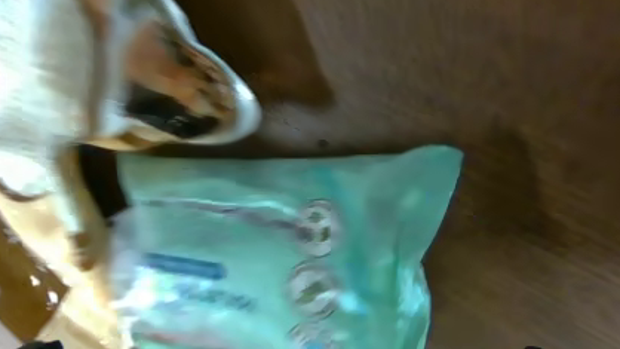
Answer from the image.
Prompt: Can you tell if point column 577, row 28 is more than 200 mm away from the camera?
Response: no

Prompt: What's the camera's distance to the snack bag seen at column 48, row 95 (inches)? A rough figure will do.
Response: 6 in

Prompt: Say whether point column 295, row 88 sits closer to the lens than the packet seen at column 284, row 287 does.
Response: no

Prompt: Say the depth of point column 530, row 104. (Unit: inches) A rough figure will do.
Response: 5 in

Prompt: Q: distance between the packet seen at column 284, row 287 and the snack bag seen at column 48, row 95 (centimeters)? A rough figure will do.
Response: 10 cm

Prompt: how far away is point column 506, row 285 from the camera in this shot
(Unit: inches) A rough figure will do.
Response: 5 in

